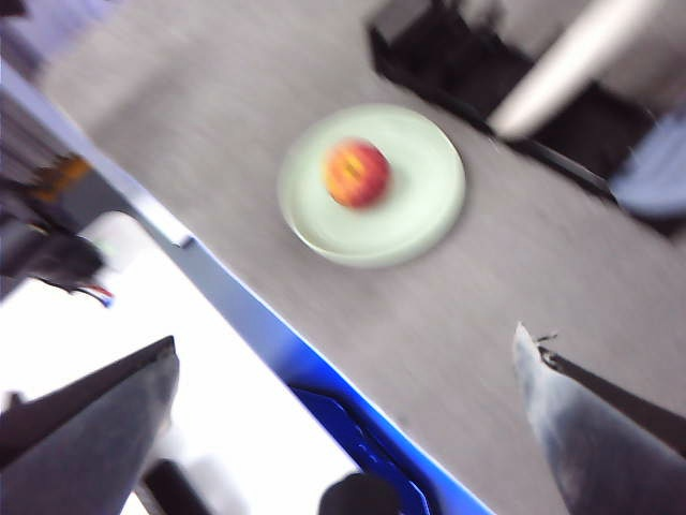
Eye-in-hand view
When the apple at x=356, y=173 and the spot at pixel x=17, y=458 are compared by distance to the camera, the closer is the spot at pixel x=17, y=458.
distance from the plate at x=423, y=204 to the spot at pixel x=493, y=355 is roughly 0.179 meters
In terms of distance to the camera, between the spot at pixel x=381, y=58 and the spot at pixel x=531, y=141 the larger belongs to the spot at pixel x=381, y=58.
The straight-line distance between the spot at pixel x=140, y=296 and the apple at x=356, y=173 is 0.289 meters.
